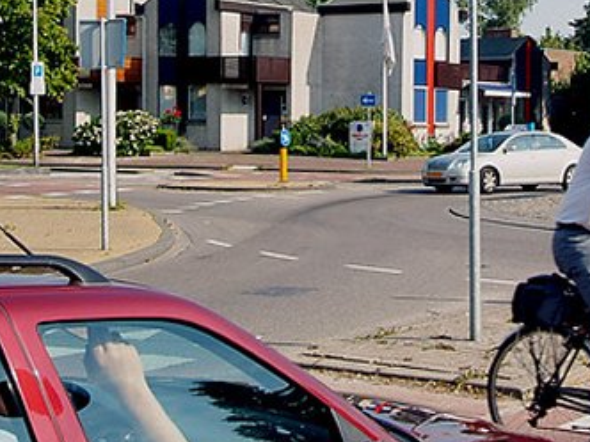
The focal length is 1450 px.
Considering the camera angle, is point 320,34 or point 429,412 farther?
point 320,34

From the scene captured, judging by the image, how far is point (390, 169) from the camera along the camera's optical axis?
47.4 meters

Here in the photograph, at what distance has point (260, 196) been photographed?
32.7 m

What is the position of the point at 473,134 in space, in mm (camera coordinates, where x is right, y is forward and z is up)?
(1272, 10292, 623)

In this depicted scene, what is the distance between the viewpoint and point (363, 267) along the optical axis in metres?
17.9

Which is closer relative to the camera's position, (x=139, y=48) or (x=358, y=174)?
(x=358, y=174)

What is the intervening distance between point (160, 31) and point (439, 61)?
12990mm

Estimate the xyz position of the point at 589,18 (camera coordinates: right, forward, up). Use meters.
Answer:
(13.40, 65.44, 9.28)

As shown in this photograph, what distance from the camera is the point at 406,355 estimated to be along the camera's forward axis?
10628mm

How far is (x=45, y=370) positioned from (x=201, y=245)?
1754 cm

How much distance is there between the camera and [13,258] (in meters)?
3.80

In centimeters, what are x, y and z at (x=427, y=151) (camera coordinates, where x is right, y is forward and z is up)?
(533, 5833, 280)

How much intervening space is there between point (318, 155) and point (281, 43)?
1171cm

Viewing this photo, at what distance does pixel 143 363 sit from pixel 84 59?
640 inches

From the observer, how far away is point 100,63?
62.8ft

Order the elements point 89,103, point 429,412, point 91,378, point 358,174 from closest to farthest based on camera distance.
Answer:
1. point 91,378
2. point 429,412
3. point 358,174
4. point 89,103

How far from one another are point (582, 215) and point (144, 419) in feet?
12.9

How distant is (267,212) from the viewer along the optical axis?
27617mm

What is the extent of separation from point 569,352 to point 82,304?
4475 millimetres

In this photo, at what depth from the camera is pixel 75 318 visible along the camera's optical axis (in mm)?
3365

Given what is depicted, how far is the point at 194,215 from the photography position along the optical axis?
87.4 ft

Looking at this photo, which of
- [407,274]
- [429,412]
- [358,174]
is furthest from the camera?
[358,174]

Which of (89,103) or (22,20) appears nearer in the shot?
(22,20)
